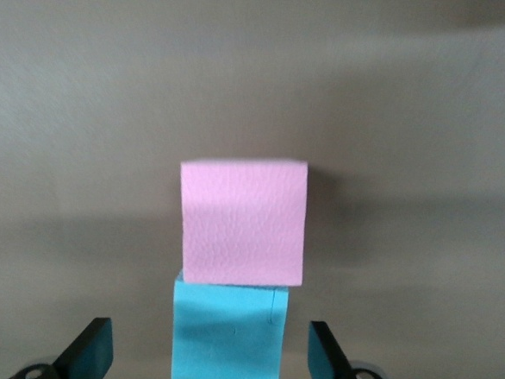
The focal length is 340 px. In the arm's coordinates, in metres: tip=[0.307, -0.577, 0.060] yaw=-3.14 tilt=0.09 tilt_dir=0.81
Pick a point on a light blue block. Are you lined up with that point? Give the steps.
Light blue block: pixel (227, 325)
Going straight down, the gripper lands at: (212, 331)
Offset right in the picture ≈ 0.009 m
Offset up in the picture ≈ 0.003 m
Picture right, in the arm's axes = (cos(yaw), sin(yaw)) = (cos(-3.14), sin(-3.14)) = (-1.000, -0.002)
Picture up, in the arm's axes = (-sin(yaw), cos(yaw)) = (0.002, -1.000)
Move = offset right × picture right + offset up × picture up = 0.009 × (-1.000, -0.002) + 0.003 × (0.002, -1.000) = (-0.009, -0.003) m
Target = tip + move = (0.307, -0.577) + (-0.009, -0.003) = (0.298, -0.580) m
Distance to move = √((-0.009)² + (-0.003)²) = 0.009 m
Lined up (within 0.02 m)? 0.009 < 0.02, so yes
